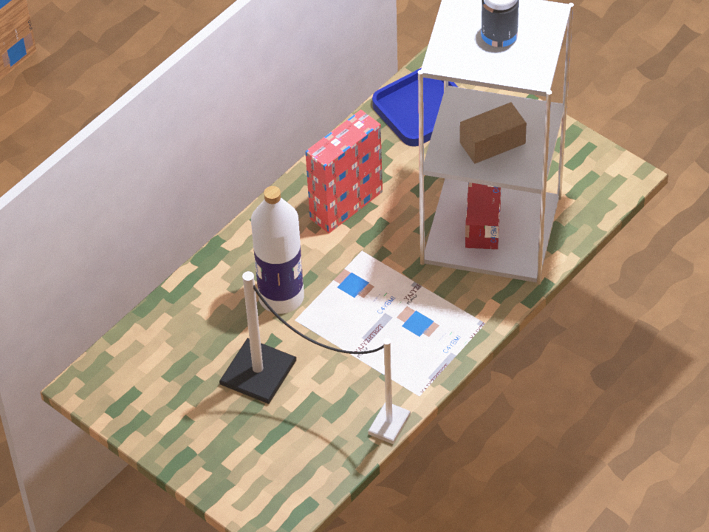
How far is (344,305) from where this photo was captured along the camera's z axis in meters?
4.525

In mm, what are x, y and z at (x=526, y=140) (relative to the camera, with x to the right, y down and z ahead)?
(321, -234, 4400)

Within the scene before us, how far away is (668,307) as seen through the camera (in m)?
5.337

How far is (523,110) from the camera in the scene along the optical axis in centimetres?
444.6

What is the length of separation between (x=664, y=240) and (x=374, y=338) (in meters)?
1.209

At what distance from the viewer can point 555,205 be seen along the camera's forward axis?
182.94 inches

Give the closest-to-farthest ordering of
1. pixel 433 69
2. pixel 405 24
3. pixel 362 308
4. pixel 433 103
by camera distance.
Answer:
pixel 433 69 < pixel 362 308 < pixel 433 103 < pixel 405 24

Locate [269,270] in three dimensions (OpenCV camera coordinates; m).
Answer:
(-0.158, 0.008, 4.413)

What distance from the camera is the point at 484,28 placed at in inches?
163.75

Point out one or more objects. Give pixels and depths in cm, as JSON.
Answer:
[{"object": "bottle", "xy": [278, 253], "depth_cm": 437.0}]

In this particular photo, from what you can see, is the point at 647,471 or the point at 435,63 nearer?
the point at 435,63

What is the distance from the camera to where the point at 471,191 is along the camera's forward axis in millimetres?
4582

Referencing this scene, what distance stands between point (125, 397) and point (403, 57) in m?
1.709

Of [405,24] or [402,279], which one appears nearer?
[402,279]

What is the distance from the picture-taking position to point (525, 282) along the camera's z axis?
4546 millimetres

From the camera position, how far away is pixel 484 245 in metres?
4.575

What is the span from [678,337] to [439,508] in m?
0.702

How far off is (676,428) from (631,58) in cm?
109.7
